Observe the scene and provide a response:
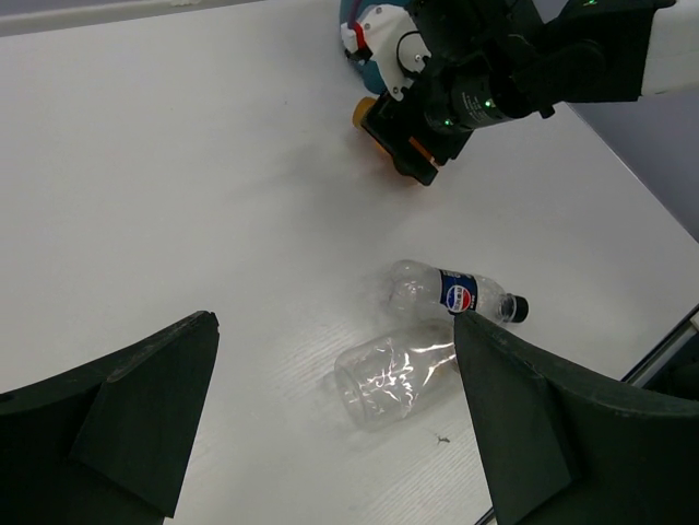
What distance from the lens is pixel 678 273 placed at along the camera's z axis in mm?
592

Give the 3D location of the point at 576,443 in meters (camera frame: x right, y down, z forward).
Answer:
(0.037, 0.029, 0.069)

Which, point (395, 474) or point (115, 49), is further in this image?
point (115, 49)

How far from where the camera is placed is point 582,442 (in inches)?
2.65

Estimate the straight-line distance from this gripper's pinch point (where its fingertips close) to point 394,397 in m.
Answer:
0.23

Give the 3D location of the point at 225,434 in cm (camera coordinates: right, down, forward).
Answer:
(-10.7, 14.0, 35.9)

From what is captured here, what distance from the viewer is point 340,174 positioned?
51.6 centimetres

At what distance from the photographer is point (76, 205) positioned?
414 millimetres

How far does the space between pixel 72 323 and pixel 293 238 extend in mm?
217

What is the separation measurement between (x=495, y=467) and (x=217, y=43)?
0.61 meters

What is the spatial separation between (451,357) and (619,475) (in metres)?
0.34

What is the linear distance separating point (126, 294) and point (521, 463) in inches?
15.14

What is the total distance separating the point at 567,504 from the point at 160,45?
2.065 feet

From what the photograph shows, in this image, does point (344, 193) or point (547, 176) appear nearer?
point (344, 193)

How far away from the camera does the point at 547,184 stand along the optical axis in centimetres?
60.4

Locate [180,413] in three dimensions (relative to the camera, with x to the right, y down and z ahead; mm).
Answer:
(-48, 40, 118)

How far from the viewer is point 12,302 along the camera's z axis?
36.1 centimetres

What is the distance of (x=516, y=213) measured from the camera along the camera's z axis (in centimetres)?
56.2

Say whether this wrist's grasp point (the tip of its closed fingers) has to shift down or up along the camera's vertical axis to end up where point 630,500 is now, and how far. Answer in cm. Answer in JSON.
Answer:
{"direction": "down", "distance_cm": 1.7}

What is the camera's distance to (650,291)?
563 mm

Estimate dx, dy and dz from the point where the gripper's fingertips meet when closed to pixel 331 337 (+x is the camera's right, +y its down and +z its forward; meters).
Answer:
(-0.015, 0.051, 0.272)

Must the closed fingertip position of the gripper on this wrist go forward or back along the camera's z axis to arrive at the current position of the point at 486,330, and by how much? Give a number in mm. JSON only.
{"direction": "back", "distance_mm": 31}

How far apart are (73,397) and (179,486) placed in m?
0.06

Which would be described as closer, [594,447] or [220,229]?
[594,447]

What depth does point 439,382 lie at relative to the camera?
38.4 cm

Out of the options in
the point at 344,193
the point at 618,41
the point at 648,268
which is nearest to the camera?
the point at 618,41

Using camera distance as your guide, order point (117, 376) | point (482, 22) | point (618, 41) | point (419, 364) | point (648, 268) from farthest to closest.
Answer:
point (648, 268) > point (419, 364) > point (482, 22) > point (618, 41) > point (117, 376)
